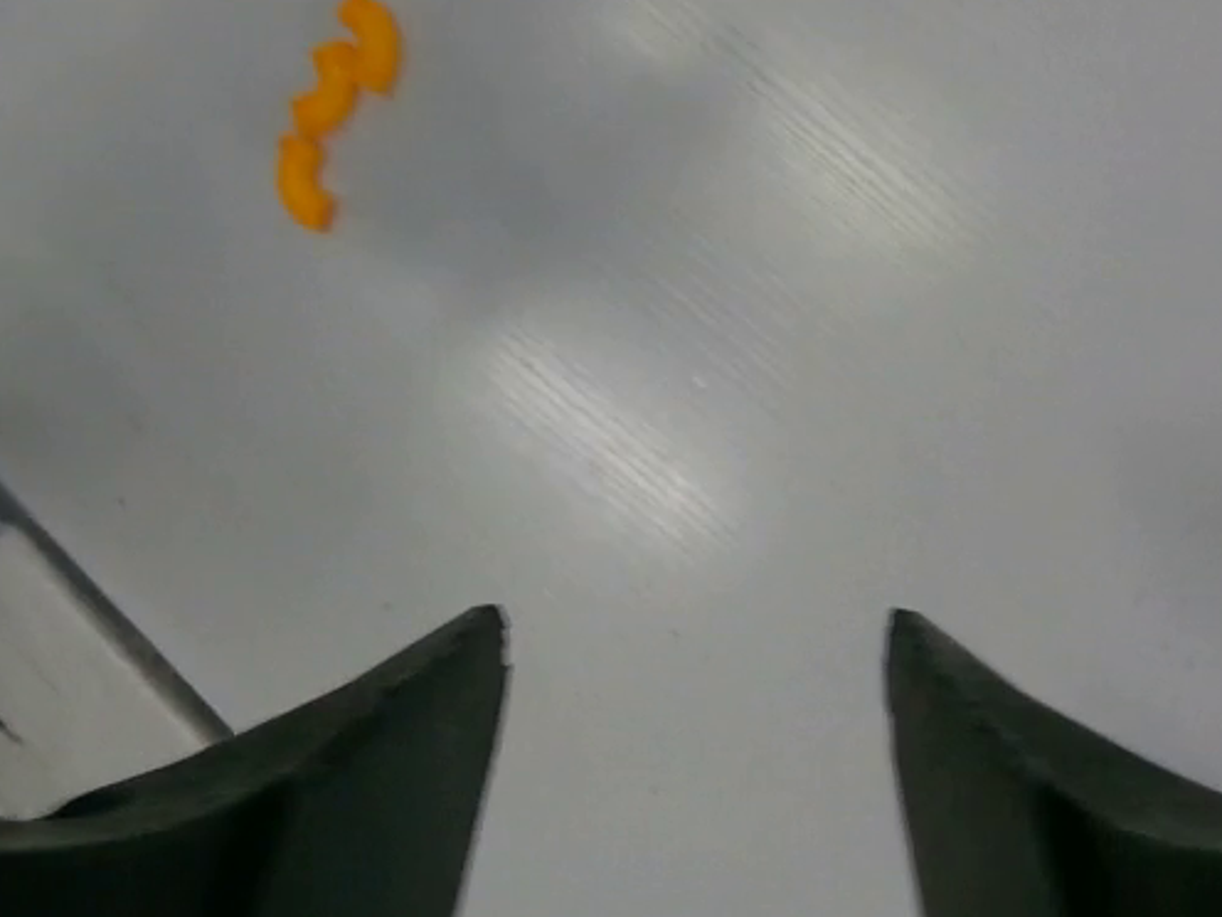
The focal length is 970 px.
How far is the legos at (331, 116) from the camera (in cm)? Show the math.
Physical span: about 9.7 cm
Edge pixels: (288, 211), (383, 3)
Span in the image = sqrt((383 - 288)^2 + (211 - 3)^2) = 229 px
Depth = focal length * physical span / span in the image = 970 * 9.7 / 229 = 41.1 cm
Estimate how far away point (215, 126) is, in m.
0.44
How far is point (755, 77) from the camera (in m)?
0.36
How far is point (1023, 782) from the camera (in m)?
0.08
